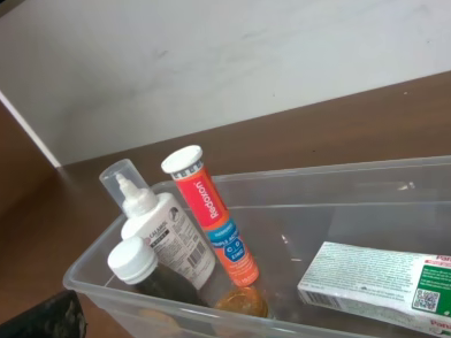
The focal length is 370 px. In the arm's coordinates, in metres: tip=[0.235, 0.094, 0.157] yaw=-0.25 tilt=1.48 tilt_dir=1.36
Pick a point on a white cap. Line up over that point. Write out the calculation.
White cap: pixel (131, 259)
Where the gripper would land: below the image
Offset right in the image ≈ -0.124 m
Offset up in the image ≈ 0.127 m
Image right, in the arm's axes = (cos(yaw), sin(yaw)) = (cos(-0.25), sin(-0.25)) = (0.969, -0.247)
Image up, in the arm's axes = (-sin(yaw), cos(yaw)) = (0.247, 0.969)
Move = offset right * image right + offset up * image up = -0.124 * (0.969, -0.247) + 0.127 * (0.247, 0.969) = (-0.089, 0.154) m
Goal = tip + move = (0.235, 0.094) + (-0.089, 0.154) = (0.146, 0.248) m
Distance to move = sqrt((-0.089)^2 + 0.154^2) = 0.178 m
Lined up to begin with (within 0.02 m)? 0.178 >= 0.02, so no
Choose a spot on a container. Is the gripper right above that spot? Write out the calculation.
Container: pixel (445, 205)
Where the gripper would land: below the image
Offset right in the image ≈ 0.086 m
Offset up in the image ≈ 0.143 m
Image right, in the arm's axes = (cos(yaw), sin(yaw)) = (cos(-0.25), sin(-0.25)) = (0.969, -0.247)
Image up, in the arm's axes = (-sin(yaw), cos(yaw)) = (0.247, 0.969)
Move = offset right * image right + offset up * image up = 0.086 * (0.969, -0.247) + 0.143 * (0.247, 0.969) = (0.119, 0.117) m
Goal = tip + move = (0.235, 0.094) + (0.119, 0.117) = (0.354, 0.211) m
Distance to move = sqrt(0.119^2 + 0.117^2) = 0.167 m
Lined up (within 0.02 m)? 0.167 >= 0.02, so no
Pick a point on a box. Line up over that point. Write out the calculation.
Box: pixel (405, 289)
Where the gripper would land: below the image
Offset right in the image ≈ 0.042 m
Offset up in the image ≈ 0.108 m
Image right, in the arm's axes = (cos(yaw), sin(yaw)) = (cos(-0.25), sin(-0.25)) = (0.969, -0.247)
Image up, in the arm's axes = (-sin(yaw), cos(yaw)) = (0.247, 0.969)
Move = offset right * image right + offset up * image up = 0.042 * (0.969, -0.247) + 0.108 * (0.247, 0.969) = (0.067, 0.094) m
Goal = tip + move = (0.235, 0.094) + (0.067, 0.094) = (0.302, 0.188) m
Distance to move = sqrt(0.067^2 + 0.094^2) = 0.115 m
Lined up to begin with (within 0.02 m)? 0.115 >= 0.02, so no
